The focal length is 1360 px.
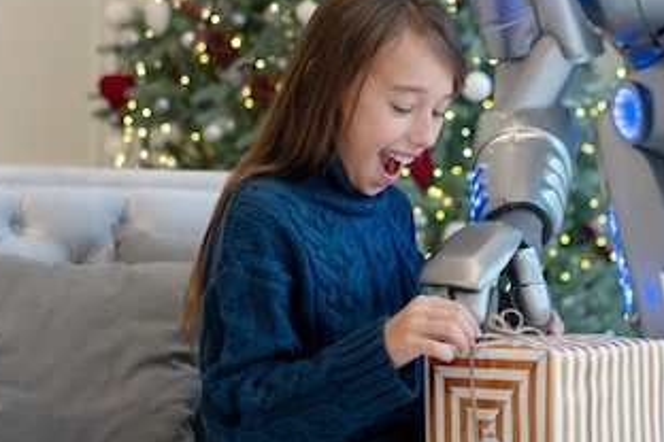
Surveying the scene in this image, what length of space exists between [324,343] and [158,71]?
2971 millimetres

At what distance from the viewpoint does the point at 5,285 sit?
6.61ft

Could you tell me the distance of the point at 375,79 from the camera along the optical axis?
1.55 metres

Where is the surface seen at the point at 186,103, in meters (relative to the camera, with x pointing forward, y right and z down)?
(4.27, -0.45, -0.37)

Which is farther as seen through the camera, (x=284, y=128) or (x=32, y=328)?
(x=32, y=328)

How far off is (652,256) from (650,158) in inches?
5.7

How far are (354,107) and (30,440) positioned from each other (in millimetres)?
710

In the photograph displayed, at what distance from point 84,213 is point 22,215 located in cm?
10

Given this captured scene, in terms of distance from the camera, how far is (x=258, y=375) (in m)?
1.41

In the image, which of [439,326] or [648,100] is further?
[648,100]

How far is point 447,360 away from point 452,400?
6 cm

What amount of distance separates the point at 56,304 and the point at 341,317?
0.62 m

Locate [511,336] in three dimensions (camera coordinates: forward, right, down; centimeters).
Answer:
(143, 19, 12)

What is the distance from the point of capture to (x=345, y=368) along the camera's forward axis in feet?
4.46

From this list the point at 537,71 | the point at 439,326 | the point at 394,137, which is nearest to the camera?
the point at 439,326

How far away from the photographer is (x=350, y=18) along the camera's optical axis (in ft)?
5.13

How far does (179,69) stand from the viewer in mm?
4323

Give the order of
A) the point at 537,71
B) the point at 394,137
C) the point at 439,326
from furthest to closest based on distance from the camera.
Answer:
1. the point at 537,71
2. the point at 394,137
3. the point at 439,326

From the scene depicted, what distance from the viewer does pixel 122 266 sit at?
2.04 meters

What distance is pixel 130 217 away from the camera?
7.41ft

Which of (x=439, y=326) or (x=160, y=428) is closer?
(x=439, y=326)

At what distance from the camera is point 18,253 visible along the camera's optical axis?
214cm

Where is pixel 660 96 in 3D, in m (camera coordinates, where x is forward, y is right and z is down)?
(1.88, 0.46, -0.17)
